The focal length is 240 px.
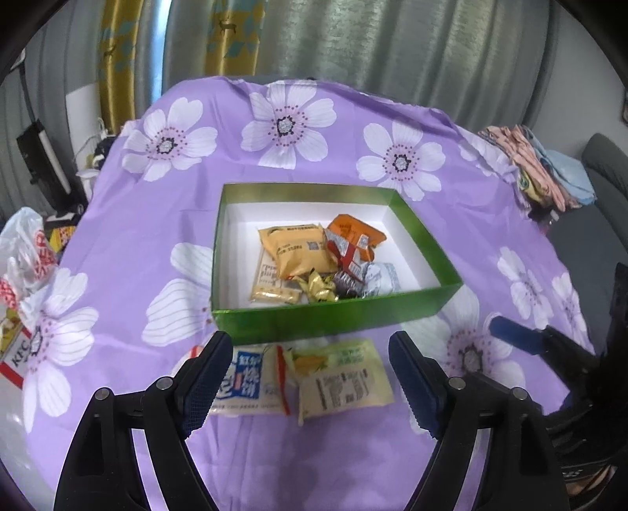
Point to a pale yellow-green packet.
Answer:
(345, 385)

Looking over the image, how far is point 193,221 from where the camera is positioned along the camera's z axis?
0.331 meters

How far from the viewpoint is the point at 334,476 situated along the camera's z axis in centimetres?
15.2

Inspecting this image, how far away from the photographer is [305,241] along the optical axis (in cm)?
27.3

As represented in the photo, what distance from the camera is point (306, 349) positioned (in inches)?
9.40

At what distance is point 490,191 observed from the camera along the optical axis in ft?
1.680

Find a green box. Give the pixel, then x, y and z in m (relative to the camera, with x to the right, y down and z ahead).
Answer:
(326, 320), at (0.014, 0.049, 0.222)

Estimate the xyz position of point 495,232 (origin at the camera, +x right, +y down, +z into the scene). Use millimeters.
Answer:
(482, -94, 498)

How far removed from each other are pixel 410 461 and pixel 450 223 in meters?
0.460

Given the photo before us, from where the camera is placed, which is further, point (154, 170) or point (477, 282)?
point (154, 170)

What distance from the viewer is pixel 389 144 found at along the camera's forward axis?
0.523m

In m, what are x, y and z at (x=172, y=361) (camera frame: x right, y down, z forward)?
(-0.138, 0.092, 0.199)

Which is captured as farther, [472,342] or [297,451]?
[472,342]

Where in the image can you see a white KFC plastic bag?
[28, 252]

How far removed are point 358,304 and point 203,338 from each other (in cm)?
16.1

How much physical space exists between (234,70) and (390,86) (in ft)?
2.108

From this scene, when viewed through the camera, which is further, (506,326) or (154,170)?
(154,170)

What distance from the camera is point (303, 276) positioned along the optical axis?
10.48 inches

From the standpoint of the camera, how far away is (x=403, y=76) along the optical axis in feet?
2.403

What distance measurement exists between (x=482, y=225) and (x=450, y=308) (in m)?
0.347
